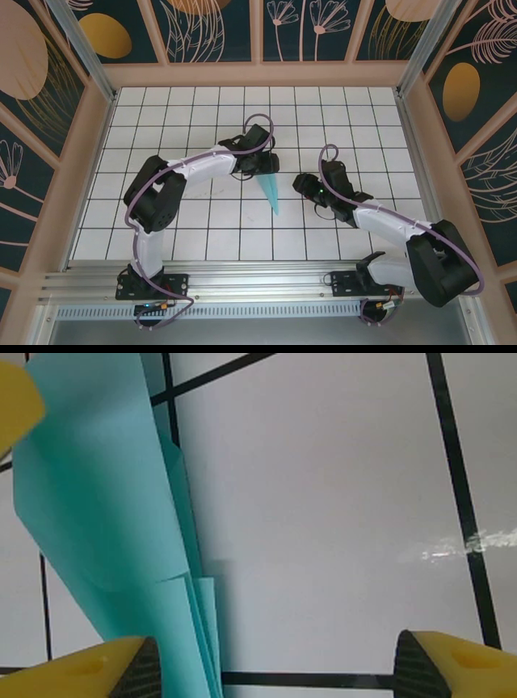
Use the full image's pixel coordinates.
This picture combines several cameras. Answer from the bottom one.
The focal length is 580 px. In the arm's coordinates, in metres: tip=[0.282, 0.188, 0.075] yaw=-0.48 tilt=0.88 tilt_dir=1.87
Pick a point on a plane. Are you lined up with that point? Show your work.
Plane: at (99, 519)
Going straight down, the gripper lands at: (447, 612)
Gap right in the image ≈ -0.126 m
Gap up in the image ≈ 0.025 m
Image right, in the arm's axes = (cos(yaw), sin(yaw)) = (cos(-0.48), sin(-0.48)) = (0.887, -0.462)
Image up, in the arm's axes = (-sin(yaw), cos(yaw)) = (0.462, 0.887)
Move = gap right × image right + gap up × image up = -0.126 × (0.887, -0.462) + 0.025 × (0.462, 0.887) = (-0.100, 0.080) m
Goal = tip + move = (0.282, 0.188) + (-0.100, 0.080) = (0.182, 0.268) m
Length of the move = √((-0.100)² + 0.080²) = 0.128 m
Lined up (within 0.02 m)? 0.128 ≥ 0.02, so no
